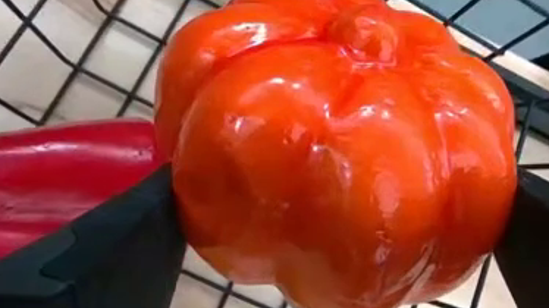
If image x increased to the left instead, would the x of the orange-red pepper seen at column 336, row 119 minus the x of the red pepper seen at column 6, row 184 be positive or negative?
negative
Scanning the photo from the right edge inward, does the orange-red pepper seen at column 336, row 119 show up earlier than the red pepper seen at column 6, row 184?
yes
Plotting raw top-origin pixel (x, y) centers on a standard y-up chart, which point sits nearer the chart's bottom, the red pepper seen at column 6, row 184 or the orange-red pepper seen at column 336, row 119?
the orange-red pepper
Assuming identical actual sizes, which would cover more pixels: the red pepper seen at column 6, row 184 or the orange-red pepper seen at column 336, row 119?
the orange-red pepper
